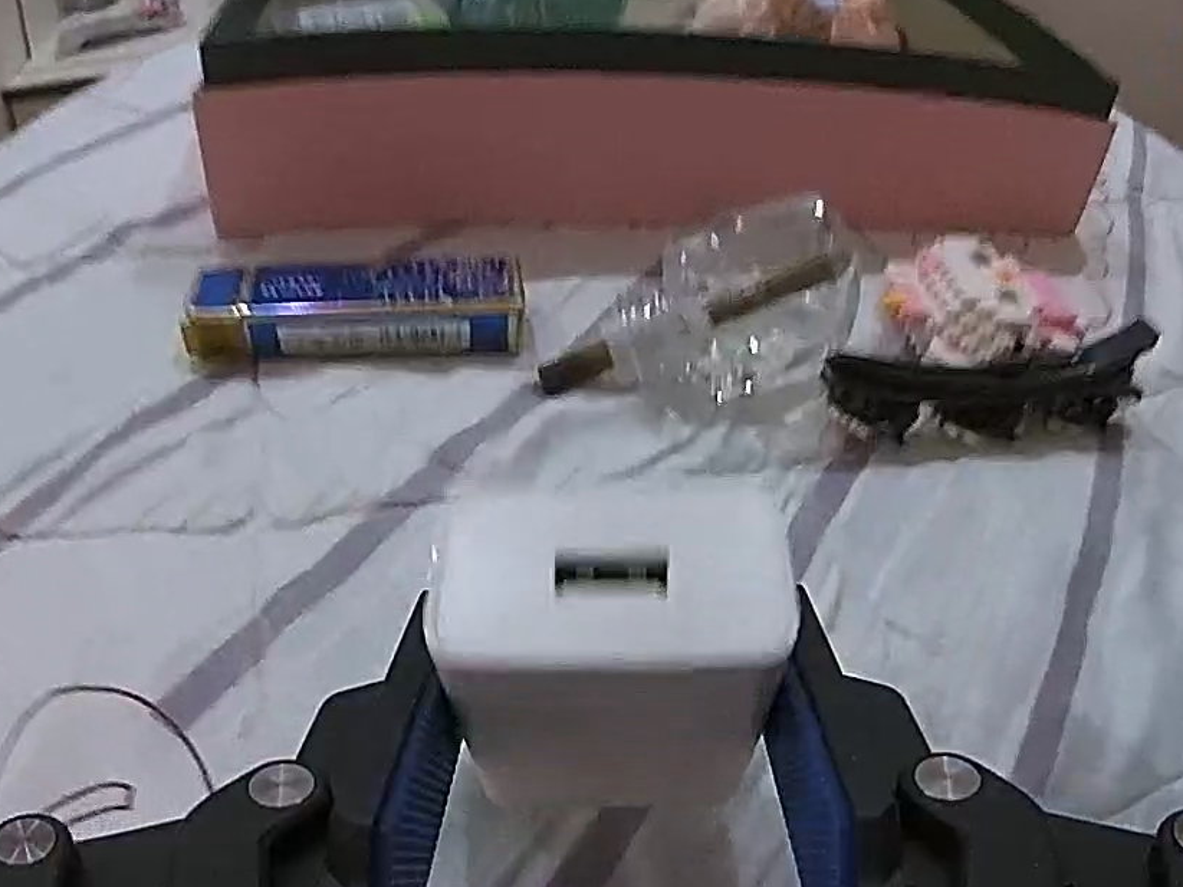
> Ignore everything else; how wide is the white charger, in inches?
1.5
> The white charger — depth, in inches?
3.4
